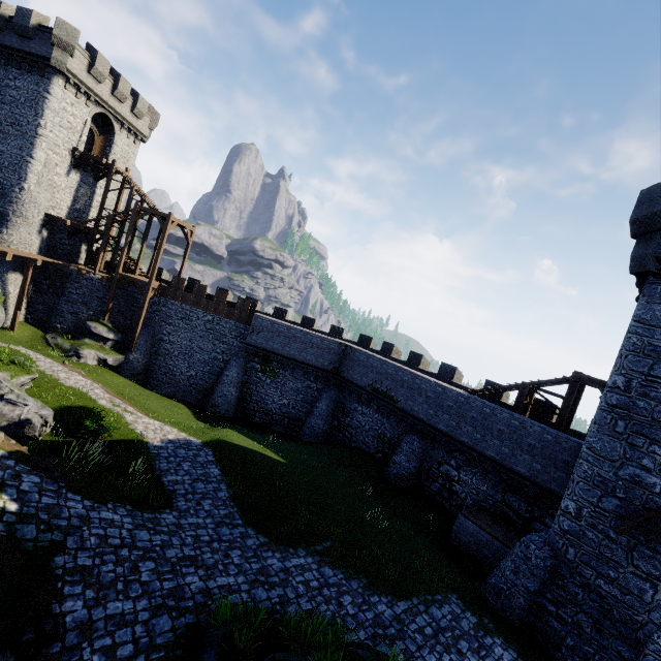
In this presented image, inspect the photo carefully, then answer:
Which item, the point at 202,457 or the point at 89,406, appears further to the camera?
the point at 89,406

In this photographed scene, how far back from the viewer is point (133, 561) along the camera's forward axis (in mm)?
9047

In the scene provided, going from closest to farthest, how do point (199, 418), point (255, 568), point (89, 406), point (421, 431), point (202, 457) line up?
point (255, 568), point (202, 457), point (89, 406), point (421, 431), point (199, 418)

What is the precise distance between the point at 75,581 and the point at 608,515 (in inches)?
636

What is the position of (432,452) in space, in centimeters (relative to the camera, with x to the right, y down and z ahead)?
(626, 753, 2033)

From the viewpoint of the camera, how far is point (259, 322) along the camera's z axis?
27422 mm

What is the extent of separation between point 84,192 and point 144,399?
68.0ft

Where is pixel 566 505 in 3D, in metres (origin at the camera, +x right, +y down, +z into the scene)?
(8.86, 6.58, 12.41)

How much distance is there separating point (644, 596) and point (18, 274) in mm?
39646

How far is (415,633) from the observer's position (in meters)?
10.4

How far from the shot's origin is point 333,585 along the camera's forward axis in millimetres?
11125

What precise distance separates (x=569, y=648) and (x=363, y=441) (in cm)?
1456

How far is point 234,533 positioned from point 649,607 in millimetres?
13624

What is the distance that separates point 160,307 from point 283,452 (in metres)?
17.2

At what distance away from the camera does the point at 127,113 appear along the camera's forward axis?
31.3m

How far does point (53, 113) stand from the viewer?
25.5 meters

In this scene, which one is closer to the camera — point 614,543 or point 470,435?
point 614,543

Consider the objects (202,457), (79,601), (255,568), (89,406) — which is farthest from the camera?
(89,406)

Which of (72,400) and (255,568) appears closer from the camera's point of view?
(255,568)

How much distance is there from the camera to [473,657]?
33.6 feet

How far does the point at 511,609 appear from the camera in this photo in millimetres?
12266

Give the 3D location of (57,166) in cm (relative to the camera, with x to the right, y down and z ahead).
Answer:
(-2236, -1340, 2705)

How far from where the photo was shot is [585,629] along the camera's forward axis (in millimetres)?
11172
